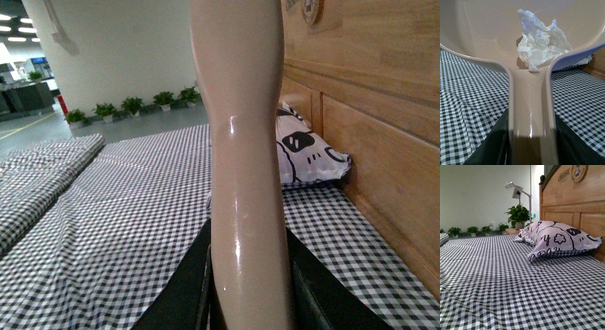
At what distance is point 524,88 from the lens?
0.330 feet

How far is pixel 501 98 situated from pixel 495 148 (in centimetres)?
57.5

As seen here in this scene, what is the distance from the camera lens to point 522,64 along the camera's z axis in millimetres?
149

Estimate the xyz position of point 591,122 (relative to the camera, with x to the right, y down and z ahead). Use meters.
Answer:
(0.260, 0.151, 0.524)

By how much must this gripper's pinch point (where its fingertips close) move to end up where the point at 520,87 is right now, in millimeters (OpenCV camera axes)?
(-6, -19, -1)

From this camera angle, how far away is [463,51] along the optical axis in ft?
0.541

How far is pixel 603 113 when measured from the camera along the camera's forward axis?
1.884ft

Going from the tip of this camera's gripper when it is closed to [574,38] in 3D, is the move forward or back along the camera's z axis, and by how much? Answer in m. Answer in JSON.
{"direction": "forward", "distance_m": 0.068}

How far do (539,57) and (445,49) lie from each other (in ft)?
0.278

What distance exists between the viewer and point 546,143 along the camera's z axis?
0.077 m

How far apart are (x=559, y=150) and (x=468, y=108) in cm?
50.0

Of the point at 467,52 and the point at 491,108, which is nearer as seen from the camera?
the point at 467,52

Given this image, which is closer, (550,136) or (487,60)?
(550,136)

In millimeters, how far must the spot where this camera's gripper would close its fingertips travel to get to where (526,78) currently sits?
27

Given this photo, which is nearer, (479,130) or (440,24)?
(440,24)

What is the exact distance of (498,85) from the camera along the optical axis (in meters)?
0.749

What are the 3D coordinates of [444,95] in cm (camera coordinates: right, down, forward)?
(-35.6, 6.1, 61.1)

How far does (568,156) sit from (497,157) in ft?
0.125

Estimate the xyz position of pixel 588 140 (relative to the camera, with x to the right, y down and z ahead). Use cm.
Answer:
(21.3, 18.7, 44.8)

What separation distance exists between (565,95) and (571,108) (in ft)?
0.362

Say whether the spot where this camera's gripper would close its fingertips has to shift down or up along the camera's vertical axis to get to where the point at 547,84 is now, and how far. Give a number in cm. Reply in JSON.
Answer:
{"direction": "up", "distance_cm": 2.1}

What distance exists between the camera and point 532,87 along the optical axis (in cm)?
10.3

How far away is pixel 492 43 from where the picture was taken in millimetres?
180

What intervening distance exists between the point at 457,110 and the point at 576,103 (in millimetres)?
517

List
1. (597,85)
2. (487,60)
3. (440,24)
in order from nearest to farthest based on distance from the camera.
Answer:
(487,60), (440,24), (597,85)

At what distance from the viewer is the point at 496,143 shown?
0.220 feet

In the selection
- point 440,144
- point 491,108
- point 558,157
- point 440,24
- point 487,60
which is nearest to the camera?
point 558,157
